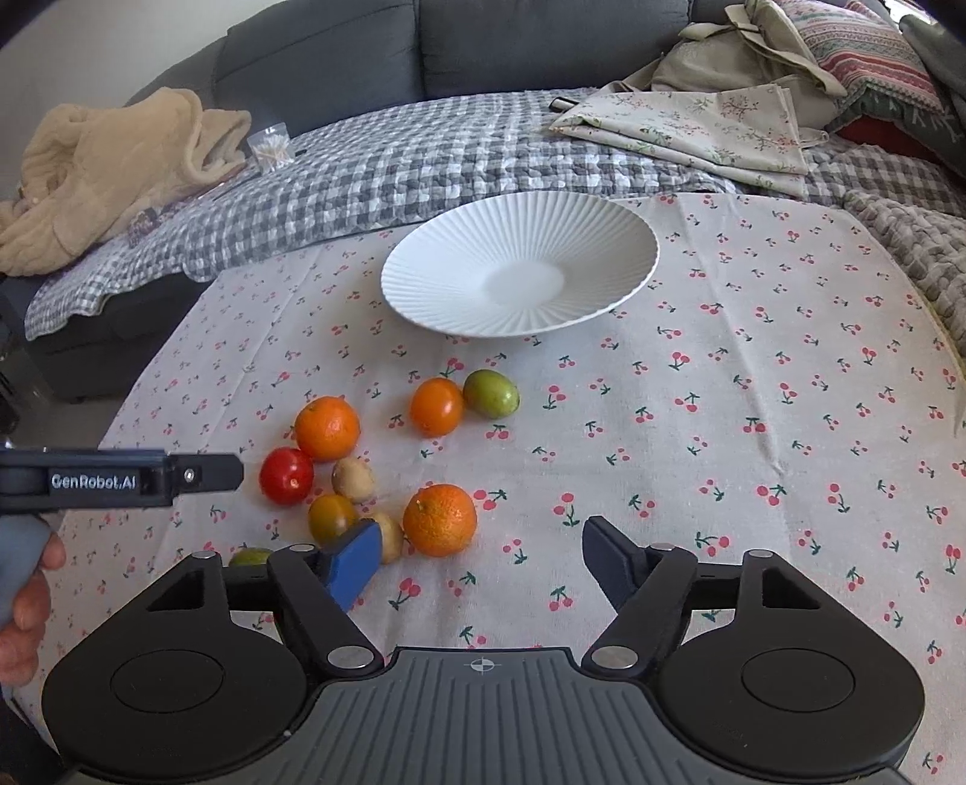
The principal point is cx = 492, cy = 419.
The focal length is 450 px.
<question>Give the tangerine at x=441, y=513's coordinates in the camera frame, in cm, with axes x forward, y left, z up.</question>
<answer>20.9, 2.1, -4.5</answer>
